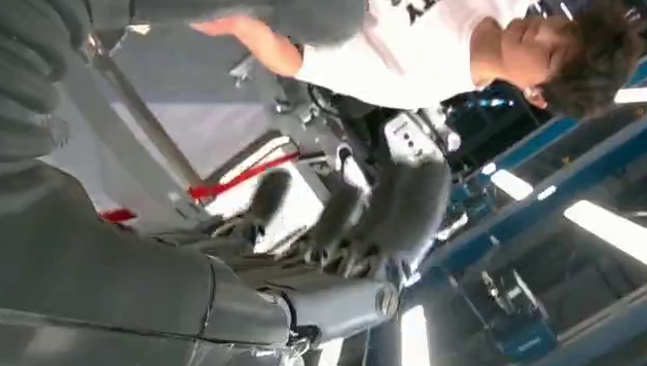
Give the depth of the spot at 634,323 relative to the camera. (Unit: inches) 79 in.
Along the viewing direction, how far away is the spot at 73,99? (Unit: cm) 140 cm.
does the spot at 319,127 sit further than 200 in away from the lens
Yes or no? No.
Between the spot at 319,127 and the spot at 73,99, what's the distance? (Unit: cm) 103 cm.
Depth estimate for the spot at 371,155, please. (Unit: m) 2.13 m.
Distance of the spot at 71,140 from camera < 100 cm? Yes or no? No.
